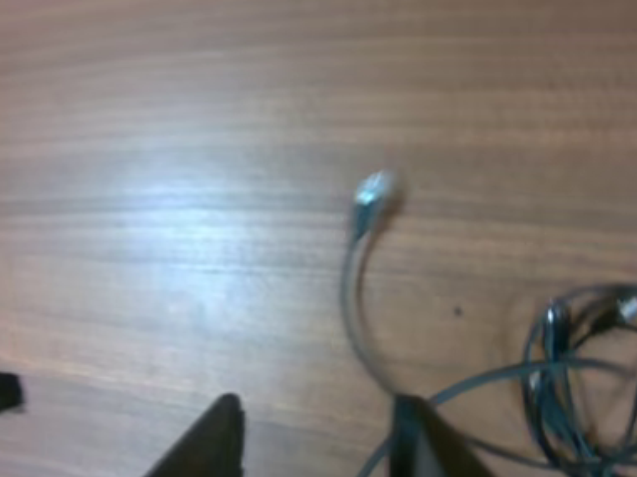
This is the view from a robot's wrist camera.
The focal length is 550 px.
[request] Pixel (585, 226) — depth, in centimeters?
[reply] Estimated at 34.0 centimeters.
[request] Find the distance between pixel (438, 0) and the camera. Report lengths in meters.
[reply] 0.391 meters, roughly.
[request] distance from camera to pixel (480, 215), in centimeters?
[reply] Somewhere near 36.2 centimeters.
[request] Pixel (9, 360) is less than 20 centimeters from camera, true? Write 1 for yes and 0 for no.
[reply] 0
